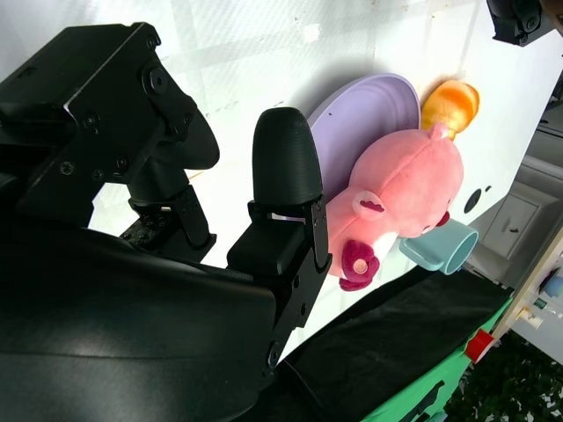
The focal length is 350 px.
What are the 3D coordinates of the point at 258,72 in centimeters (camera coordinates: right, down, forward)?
(-2.0, -10.7, 26.2)

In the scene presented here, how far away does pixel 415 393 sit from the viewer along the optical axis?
3.047 feet

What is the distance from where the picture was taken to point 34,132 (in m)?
0.07

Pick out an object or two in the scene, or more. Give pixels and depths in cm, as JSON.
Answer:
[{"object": "doll", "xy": [406, 197], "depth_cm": 31.9}, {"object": "plate", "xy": [357, 119], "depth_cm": 34.9}]

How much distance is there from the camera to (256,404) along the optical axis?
2.865 feet

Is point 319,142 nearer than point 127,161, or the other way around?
point 127,161

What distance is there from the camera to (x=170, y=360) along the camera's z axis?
2.53 inches

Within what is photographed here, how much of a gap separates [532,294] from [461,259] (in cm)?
208.2

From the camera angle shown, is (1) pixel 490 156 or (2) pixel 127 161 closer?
(2) pixel 127 161

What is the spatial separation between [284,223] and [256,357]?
51 mm

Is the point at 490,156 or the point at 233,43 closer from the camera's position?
the point at 233,43

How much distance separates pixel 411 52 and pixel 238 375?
370mm

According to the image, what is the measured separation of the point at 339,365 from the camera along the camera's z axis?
0.92 meters

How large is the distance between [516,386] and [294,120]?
5.30m

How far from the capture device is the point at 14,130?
0.07 m

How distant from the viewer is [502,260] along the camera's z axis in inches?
78.79

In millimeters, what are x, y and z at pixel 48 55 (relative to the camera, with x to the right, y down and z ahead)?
(-56, -37, 81)

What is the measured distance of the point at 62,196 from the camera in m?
0.07
